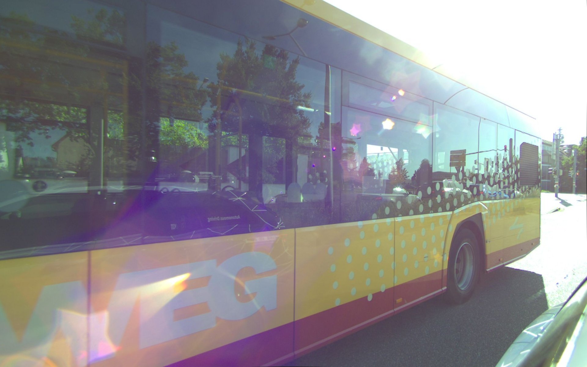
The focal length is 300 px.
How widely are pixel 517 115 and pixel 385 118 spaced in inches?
81.7

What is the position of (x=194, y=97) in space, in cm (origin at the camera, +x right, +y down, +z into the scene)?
(-116, -97, 373)

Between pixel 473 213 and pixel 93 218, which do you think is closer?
pixel 93 218

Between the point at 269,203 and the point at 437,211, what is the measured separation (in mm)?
2537

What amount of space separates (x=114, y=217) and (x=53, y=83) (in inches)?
62.6

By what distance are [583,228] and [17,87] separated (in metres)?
14.9

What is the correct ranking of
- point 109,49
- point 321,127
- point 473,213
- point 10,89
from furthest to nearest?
point 321,127 → point 473,213 → point 10,89 → point 109,49

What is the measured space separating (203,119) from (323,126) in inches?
79.6

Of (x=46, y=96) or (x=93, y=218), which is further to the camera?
(x=93, y=218)

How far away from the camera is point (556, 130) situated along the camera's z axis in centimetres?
3311

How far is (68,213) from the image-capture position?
3349mm

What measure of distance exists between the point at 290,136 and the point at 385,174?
2759 mm

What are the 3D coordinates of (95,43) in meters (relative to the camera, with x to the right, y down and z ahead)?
(-0.88, -0.60, 1.38)

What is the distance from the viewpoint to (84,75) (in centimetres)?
298

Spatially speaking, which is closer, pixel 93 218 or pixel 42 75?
pixel 42 75

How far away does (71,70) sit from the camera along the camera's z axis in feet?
9.62

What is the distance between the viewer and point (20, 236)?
3146 mm

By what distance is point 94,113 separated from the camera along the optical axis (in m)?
3.44

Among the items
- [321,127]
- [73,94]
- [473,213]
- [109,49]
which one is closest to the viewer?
[109,49]

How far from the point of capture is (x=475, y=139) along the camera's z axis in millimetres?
5465

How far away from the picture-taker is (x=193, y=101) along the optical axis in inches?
148

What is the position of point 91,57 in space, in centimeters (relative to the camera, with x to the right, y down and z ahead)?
(-136, -81, 208)

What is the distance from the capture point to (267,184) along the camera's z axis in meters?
2.20
